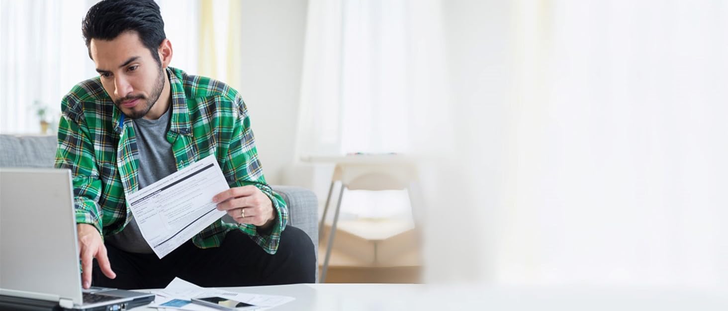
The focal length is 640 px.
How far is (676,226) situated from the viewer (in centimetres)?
221

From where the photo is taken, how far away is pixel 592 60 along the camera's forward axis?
255 cm

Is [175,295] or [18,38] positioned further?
[18,38]

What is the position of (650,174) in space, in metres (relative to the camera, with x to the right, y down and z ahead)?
(1.04, 0.07, 2.33)

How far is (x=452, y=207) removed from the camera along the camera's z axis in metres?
3.10

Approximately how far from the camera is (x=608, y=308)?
3.30 ft

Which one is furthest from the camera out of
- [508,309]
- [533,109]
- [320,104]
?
[320,104]

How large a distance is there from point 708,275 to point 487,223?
101 cm

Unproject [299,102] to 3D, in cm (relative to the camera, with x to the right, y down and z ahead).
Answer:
(-41, -34, 410)

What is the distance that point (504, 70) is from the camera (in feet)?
9.23

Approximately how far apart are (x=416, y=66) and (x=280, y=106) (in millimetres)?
1191

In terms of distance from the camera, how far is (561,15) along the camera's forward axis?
2670 millimetres

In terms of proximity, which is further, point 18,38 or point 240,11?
point 240,11

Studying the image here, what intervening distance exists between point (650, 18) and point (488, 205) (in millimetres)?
1044

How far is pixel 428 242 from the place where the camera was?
317cm

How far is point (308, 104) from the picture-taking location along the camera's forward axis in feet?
12.9

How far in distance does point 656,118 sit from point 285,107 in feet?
7.94

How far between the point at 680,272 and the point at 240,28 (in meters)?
2.80

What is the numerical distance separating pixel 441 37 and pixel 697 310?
225 cm

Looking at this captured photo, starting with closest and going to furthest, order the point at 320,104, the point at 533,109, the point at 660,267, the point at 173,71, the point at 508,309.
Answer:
the point at 508,309 < the point at 173,71 < the point at 660,267 < the point at 533,109 < the point at 320,104

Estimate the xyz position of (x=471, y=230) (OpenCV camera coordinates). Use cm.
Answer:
(51, 35, 304)

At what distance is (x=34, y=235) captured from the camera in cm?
83

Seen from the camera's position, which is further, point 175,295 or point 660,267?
point 660,267
